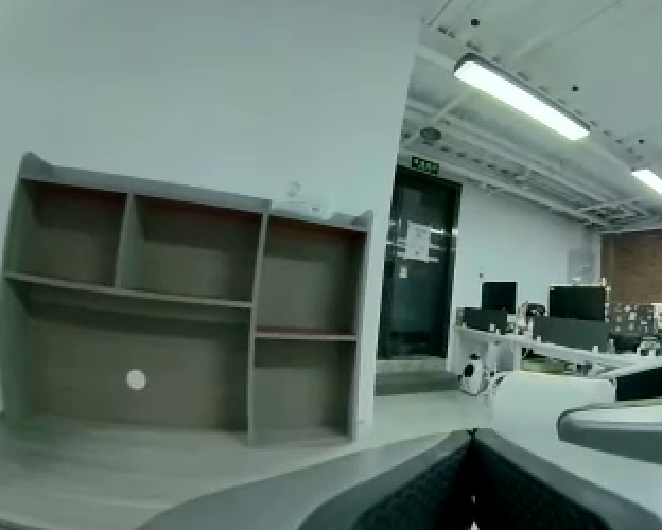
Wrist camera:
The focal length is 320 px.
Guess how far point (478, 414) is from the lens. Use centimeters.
about 254.3 cm

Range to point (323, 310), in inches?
about 35.9 in

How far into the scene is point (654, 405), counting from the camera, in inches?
about 2.9 in

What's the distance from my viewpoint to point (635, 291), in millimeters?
about 3303 mm

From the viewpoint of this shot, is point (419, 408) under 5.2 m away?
yes

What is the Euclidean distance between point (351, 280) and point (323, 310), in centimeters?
about 11.2 cm

